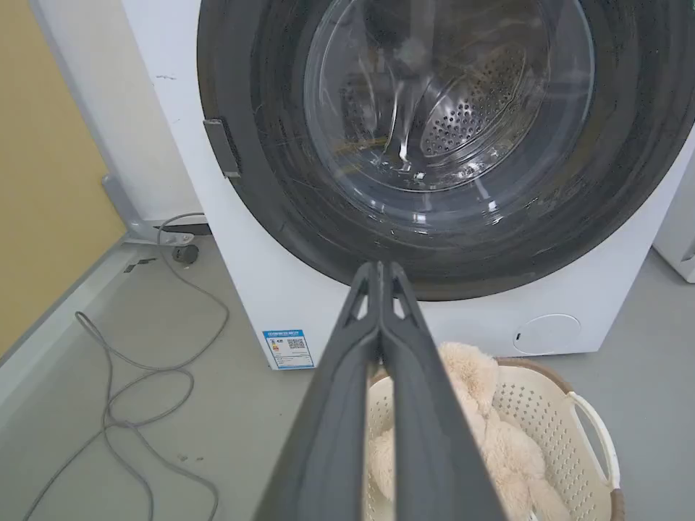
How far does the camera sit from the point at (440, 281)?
465 mm.

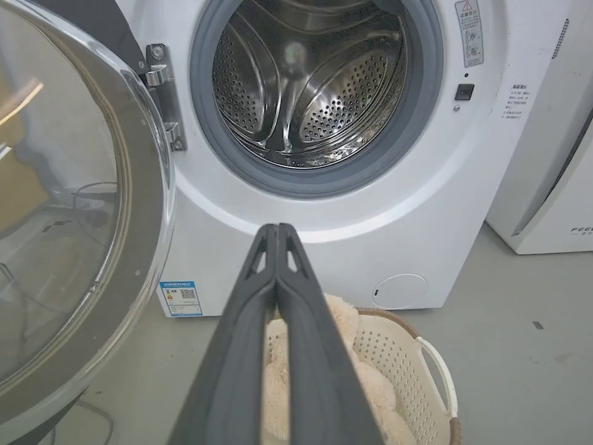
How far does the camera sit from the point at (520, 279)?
787 mm.

